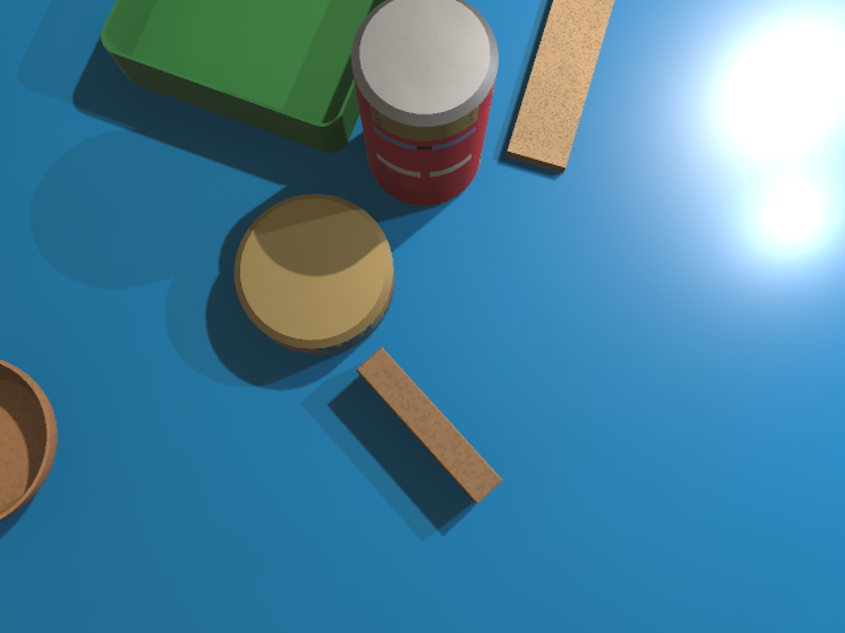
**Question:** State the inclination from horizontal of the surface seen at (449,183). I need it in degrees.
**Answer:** About 90 deg.

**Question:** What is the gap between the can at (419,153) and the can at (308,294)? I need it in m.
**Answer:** About 0.022m.

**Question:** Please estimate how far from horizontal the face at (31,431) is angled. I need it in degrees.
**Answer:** About 0 deg.

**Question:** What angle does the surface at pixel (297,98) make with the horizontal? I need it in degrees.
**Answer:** About 0 deg.

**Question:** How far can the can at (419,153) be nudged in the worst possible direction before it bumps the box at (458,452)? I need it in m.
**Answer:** About 0.087m.

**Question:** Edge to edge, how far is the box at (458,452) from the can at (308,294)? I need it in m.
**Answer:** About 0.012m.

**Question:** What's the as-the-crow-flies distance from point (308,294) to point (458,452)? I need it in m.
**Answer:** About 0.114m.

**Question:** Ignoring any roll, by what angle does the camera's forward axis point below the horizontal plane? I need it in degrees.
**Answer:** About 80 deg.

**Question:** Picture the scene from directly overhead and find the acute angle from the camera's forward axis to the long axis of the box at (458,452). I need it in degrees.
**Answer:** About 42 deg.

